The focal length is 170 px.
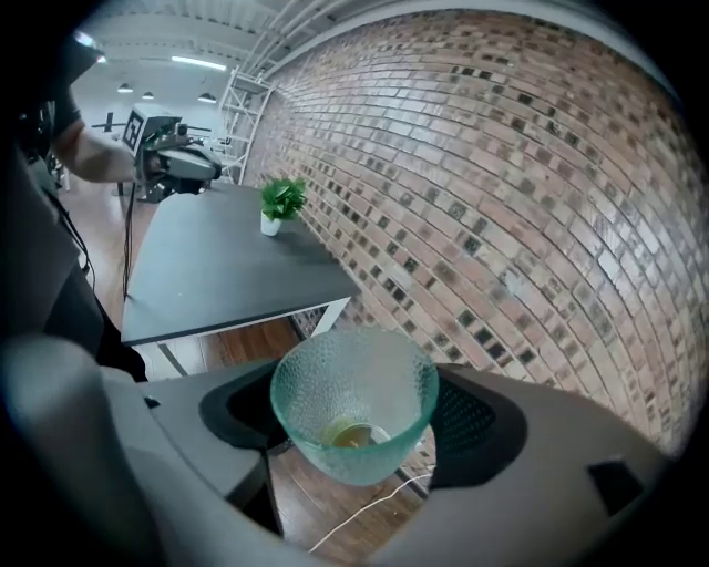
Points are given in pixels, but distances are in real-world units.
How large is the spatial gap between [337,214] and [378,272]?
0.372m

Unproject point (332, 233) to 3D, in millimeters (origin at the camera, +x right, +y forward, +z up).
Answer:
(-111, 838, 233)

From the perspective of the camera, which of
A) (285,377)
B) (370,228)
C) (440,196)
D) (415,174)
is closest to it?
(285,377)

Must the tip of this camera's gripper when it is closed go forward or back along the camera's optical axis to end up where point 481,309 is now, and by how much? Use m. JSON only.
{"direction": "forward", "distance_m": 0.327}

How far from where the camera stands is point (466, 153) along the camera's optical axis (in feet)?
1.294

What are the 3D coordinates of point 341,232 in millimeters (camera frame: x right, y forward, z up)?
(-62, 794, 226)

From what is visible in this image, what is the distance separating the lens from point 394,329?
0.650 m

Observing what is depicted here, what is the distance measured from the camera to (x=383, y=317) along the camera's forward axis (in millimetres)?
680

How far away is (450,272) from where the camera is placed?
49.1 cm

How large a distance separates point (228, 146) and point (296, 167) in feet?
9.544

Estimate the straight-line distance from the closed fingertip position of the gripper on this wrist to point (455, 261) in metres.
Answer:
0.502

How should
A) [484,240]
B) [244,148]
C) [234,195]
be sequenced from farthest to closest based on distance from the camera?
[244,148] > [234,195] > [484,240]

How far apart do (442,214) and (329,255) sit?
0.558 meters

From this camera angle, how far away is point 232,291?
0.421 metres

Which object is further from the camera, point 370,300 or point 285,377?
point 370,300

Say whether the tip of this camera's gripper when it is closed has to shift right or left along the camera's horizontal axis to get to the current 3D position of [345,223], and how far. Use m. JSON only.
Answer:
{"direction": "left", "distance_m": 0.038}

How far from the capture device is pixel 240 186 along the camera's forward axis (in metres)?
1.022

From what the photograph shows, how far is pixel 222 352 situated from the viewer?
0.857 meters

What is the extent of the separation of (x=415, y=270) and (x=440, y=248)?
0.373 ft

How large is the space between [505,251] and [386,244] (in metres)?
0.407

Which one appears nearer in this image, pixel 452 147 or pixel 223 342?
pixel 452 147

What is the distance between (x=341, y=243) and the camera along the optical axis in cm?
80.2

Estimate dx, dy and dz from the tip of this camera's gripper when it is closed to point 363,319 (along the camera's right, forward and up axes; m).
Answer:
(0.050, 0.649, -0.136)

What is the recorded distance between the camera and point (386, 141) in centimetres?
57.2

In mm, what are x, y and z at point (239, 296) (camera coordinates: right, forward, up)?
(-330, 425, -51)

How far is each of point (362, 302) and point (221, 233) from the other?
2.246 ft

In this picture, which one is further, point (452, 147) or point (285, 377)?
point (452, 147)
